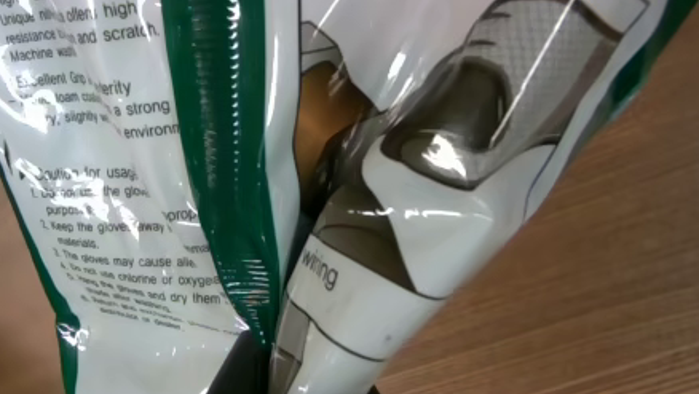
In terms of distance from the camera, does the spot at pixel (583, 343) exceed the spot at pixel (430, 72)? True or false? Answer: True
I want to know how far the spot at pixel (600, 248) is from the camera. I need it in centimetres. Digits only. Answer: 33.1
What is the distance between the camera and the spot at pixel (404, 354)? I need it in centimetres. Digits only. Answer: 35.0
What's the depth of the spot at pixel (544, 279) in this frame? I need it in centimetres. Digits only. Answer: 33.6
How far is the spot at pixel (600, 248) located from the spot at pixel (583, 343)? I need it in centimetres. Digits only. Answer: 5.9
